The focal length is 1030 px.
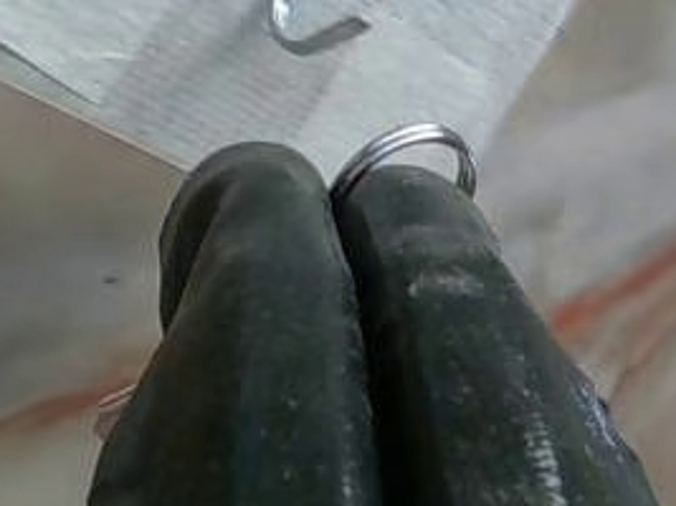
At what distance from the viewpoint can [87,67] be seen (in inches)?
4.75

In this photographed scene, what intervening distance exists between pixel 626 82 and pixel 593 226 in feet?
0.097

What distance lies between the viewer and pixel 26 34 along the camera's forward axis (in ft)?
0.375

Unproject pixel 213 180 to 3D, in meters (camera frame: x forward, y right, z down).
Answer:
(0.103, -0.013, -0.008)

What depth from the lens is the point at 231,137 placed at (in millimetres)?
137

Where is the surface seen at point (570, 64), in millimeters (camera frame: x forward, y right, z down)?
(161, 36, -30)

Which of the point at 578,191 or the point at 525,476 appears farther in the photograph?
the point at 578,191

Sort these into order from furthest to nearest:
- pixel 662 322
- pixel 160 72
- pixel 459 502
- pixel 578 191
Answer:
pixel 662 322, pixel 578 191, pixel 160 72, pixel 459 502

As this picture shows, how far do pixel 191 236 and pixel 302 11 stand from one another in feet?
0.150

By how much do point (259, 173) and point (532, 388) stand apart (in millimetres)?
44

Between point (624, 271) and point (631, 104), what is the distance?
1.57 inches

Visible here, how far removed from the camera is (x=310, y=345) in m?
0.065

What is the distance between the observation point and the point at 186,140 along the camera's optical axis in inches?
5.27

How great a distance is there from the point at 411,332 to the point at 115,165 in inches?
2.86

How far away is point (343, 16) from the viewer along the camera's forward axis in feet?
0.443

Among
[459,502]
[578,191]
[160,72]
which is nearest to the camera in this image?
[459,502]

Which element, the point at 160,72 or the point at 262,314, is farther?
the point at 160,72

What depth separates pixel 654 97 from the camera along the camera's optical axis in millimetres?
176

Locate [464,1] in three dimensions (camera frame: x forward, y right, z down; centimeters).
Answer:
(14.4, 1.8, -3.6)

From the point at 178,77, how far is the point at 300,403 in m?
0.077

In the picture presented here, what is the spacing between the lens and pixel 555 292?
0.635 feet

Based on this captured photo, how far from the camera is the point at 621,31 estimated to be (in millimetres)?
163

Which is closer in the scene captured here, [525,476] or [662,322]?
[525,476]
